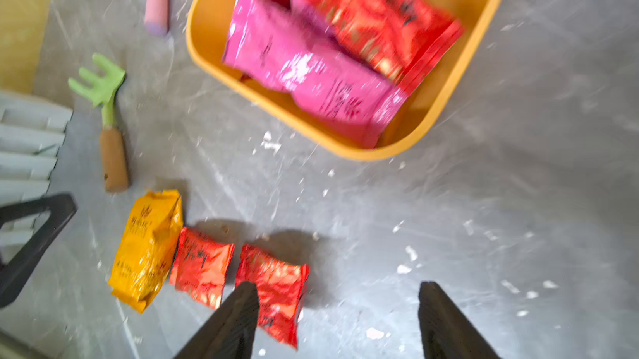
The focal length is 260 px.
[request] from the fingertips, is the wooden handle at pixel (112,142) under 11 inches away
[reply] No
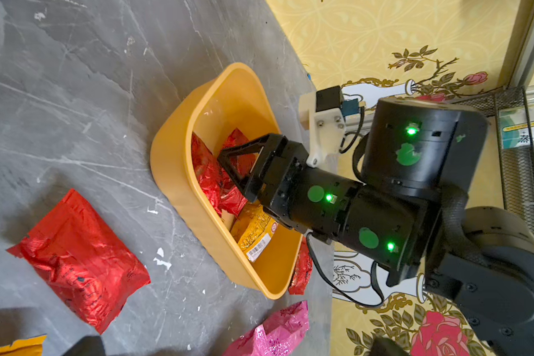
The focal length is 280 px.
[request] from the fingertips, is the red sachet at pixel (71,247) under 2.4 inches away
[reply] No
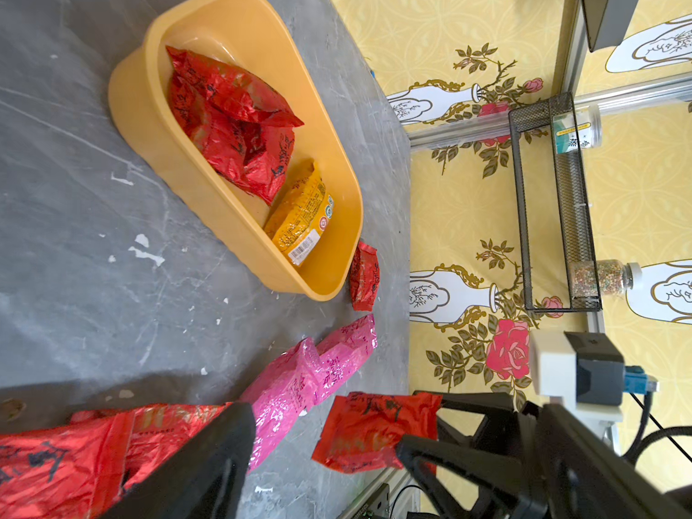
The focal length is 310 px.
[request] from the fingertips, is the pink sachet at pixel (304,376) under 7 inches away
[reply] No
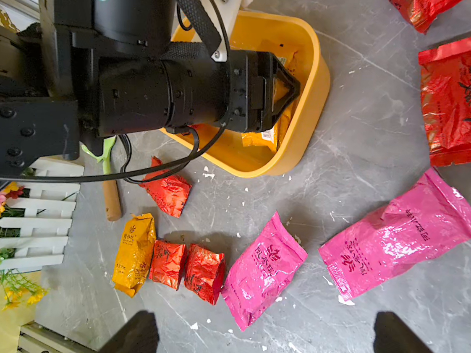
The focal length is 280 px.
[request] from the fingertips, is the pink tea bag at pixel (429,220) under 4 inches away
[reply] No
